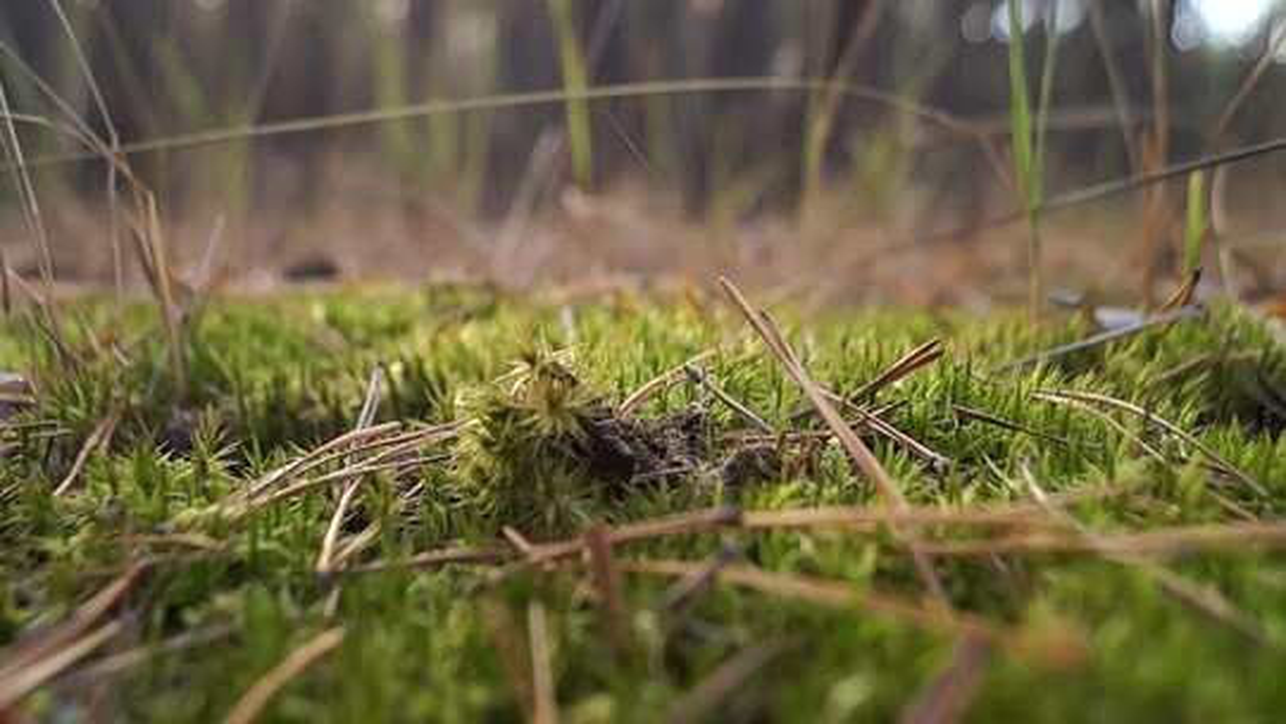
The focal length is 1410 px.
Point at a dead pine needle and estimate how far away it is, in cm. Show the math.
Pixel: (837, 427)
Opposite edges: (722, 277), (949, 606)
Span in pixels = √((949 − 722)² + (606 − 277)²) = 400 px
Real span ≈ 5.5 cm
Depth = focal length × real span / span in pixels = 1410 × 5.5 / 400 = 19.4 cm
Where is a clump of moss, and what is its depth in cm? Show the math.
Pixel: (565, 446)
Opposite edges: (460, 444), (708, 453)
Span in pixels = √((708 − 460)² + (453 − 444)²) = 248 px
Real span ≈ 3.6 cm
Depth = focal length × real span / span in pixels = 1410 × 3.6 / 248 = 20.5 cm
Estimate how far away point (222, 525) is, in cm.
19.6
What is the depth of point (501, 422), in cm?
20.4
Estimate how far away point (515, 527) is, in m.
0.202
